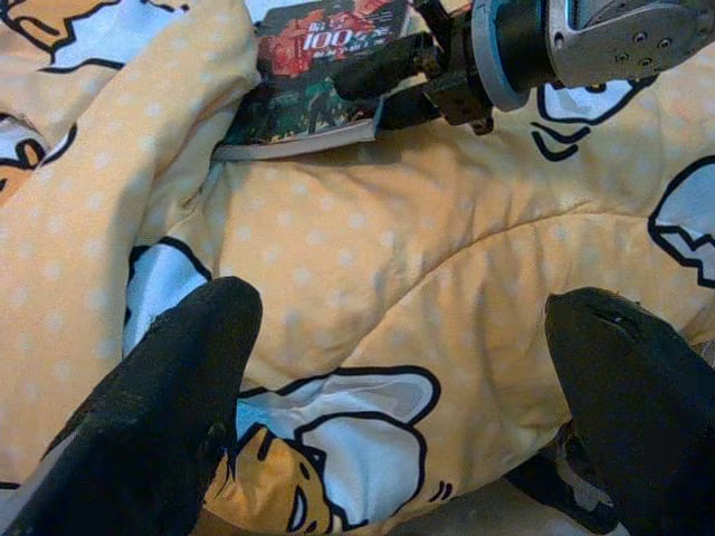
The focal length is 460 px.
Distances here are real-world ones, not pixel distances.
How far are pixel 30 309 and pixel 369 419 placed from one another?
218mm

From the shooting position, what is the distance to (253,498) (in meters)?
0.272

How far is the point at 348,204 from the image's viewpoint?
1.043 feet

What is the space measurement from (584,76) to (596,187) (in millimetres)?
112

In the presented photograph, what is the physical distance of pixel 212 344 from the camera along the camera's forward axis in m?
0.076

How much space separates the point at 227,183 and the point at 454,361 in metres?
0.205

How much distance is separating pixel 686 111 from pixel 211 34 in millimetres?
360

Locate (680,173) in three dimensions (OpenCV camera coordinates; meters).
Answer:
(0.231, -0.069, 0.330)

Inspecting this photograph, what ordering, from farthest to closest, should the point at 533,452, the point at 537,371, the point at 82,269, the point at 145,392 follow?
the point at 533,452 → the point at 537,371 → the point at 82,269 → the point at 145,392

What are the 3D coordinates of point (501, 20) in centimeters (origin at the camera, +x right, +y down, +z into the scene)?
(7.2, -12.9, 23.7)

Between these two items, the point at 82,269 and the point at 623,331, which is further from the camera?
the point at 82,269

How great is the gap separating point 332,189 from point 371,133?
0.048 m

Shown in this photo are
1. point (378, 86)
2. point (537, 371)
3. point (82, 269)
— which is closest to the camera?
point (82, 269)

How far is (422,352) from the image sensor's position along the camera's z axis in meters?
0.308

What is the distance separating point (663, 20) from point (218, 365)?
0.765ft

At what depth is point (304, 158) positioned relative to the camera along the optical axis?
1.126ft

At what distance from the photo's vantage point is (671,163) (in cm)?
33.1

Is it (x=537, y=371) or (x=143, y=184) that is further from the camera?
(x=537, y=371)

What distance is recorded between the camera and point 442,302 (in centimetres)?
30.3

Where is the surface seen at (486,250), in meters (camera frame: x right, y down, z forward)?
(0.084, -0.012, 0.308)

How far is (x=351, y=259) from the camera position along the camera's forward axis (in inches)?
11.78

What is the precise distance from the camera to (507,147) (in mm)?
333

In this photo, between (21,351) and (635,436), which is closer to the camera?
(635,436)
